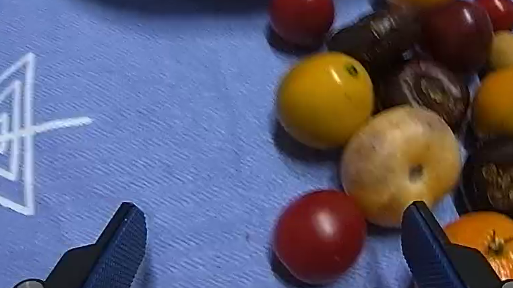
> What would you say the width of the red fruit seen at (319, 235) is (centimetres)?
3.2 cm
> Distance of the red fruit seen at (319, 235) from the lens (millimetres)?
124 mm
